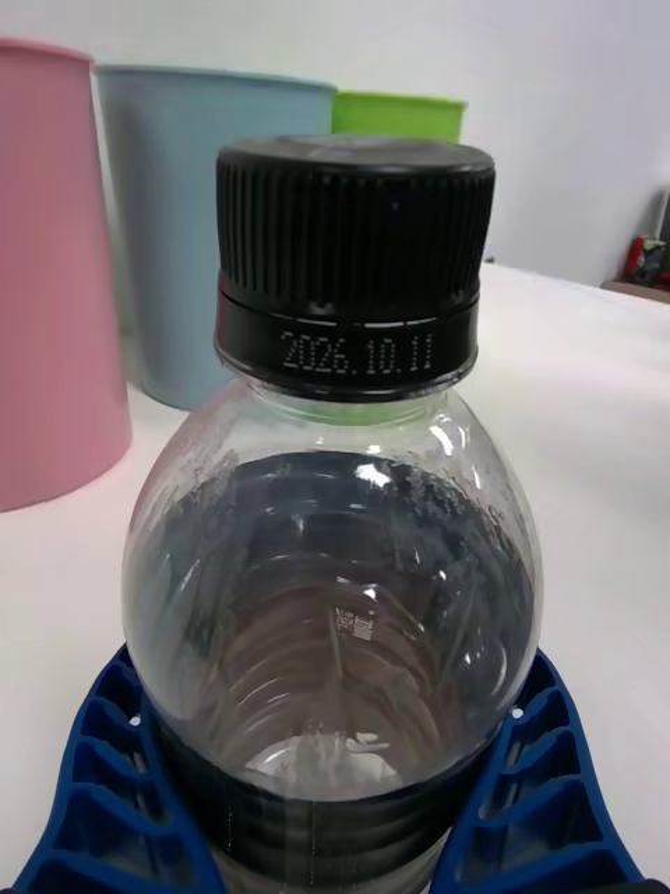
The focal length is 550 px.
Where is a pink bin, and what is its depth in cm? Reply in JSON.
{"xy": [63, 408], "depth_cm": 30.9}
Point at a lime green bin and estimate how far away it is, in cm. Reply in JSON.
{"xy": [348, 109], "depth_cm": 43.2}
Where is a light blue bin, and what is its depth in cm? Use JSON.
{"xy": [164, 144], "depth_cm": 33.4}
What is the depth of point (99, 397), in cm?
33.1
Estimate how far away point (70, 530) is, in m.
0.306
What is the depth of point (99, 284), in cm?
31.0
